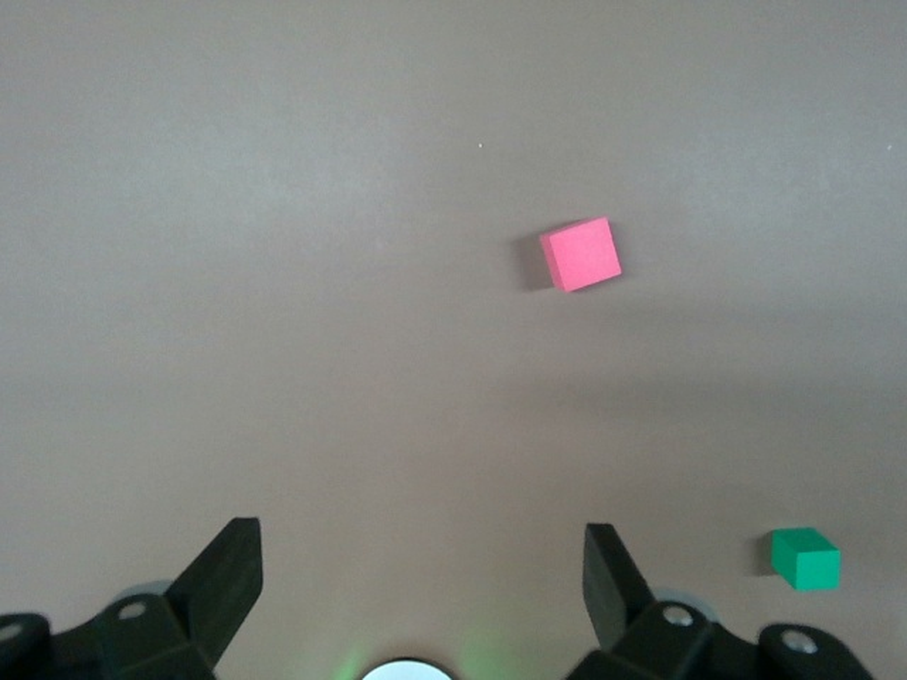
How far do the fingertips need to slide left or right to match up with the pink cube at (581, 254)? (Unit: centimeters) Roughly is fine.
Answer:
right 13 centimeters
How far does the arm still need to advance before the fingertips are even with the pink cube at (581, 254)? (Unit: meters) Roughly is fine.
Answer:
around 0.39 meters
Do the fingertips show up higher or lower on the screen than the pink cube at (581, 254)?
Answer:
lower
